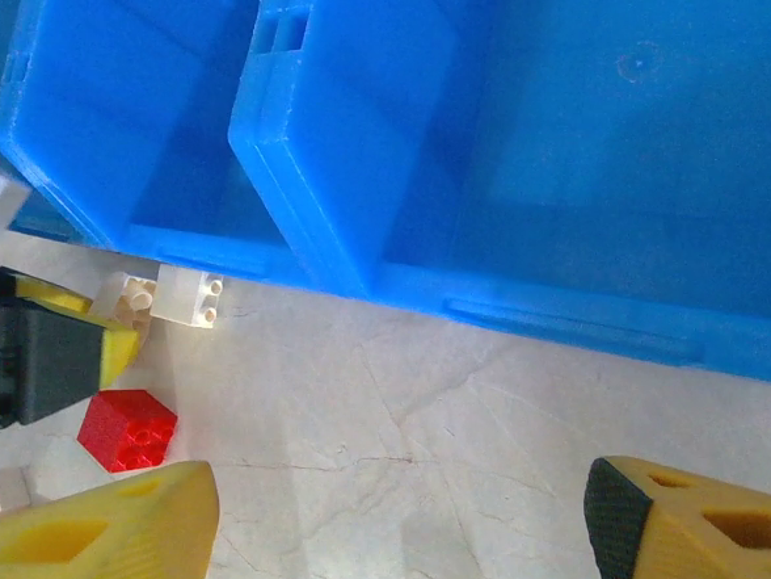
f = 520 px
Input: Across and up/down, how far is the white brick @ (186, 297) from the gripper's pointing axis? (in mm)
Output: Left 119 mm / down 58 mm
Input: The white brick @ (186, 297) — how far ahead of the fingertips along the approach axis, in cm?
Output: 19 cm
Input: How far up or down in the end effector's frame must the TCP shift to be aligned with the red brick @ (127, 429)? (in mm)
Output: Down 115 mm
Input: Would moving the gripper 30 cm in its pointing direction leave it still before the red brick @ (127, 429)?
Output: No
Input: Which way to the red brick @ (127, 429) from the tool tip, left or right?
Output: Left
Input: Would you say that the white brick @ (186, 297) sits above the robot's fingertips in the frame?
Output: Yes
